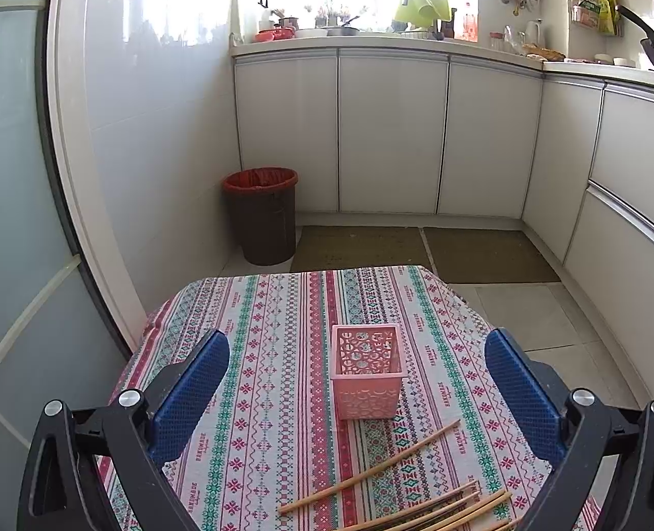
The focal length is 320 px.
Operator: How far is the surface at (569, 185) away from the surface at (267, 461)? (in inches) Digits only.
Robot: 44.6
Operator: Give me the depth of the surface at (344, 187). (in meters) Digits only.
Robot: 1.239
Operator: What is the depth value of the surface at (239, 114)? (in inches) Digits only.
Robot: 43.4
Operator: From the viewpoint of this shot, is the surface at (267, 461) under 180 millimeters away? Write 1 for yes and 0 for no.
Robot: 0
